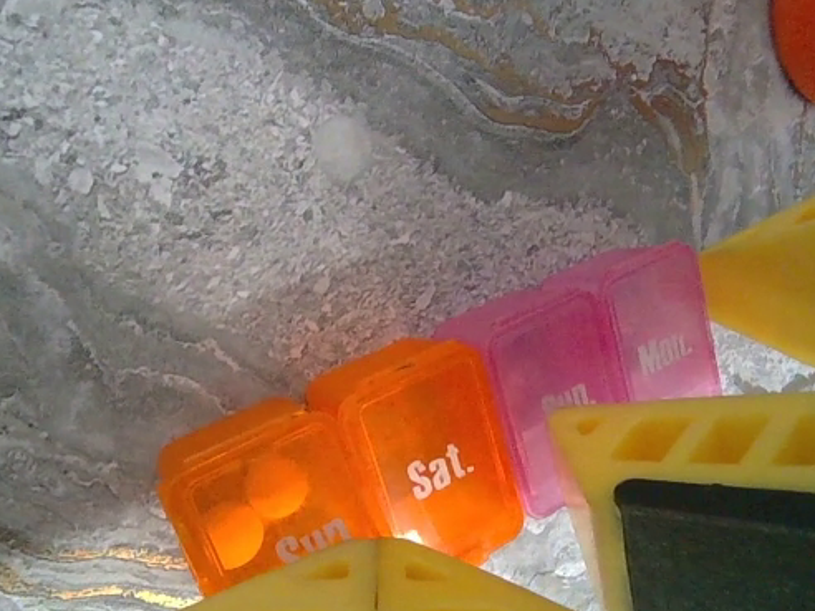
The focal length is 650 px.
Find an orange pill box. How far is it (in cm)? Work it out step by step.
Pixel: (264, 487)
Opposite edges: (171, 520), (352, 459)
Apparent span = sqrt((352 - 171)^2 + (520 - 459)^2) = 191 px
Actual span ≈ 2.9 cm
Distance from the camera = focal length * actual span / apparent span = 650 * 2.9 / 191 = 9.9 cm
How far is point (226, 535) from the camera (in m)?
0.098
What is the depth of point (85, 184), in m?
0.107
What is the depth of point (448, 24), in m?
0.134
